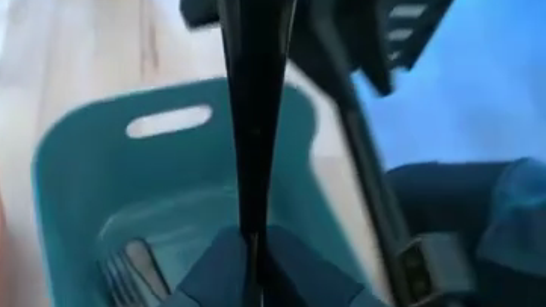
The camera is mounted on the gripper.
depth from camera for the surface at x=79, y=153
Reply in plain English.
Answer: 0.312 m, roughly.
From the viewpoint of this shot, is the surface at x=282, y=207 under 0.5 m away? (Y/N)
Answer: Y
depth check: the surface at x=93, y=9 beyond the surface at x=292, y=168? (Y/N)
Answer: Y
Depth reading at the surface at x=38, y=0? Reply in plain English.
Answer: Approximately 0.509 m.
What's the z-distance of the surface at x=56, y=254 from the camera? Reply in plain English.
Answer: I'd estimate 0.263 m.
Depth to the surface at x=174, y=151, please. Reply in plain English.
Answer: Close to 0.364 m.
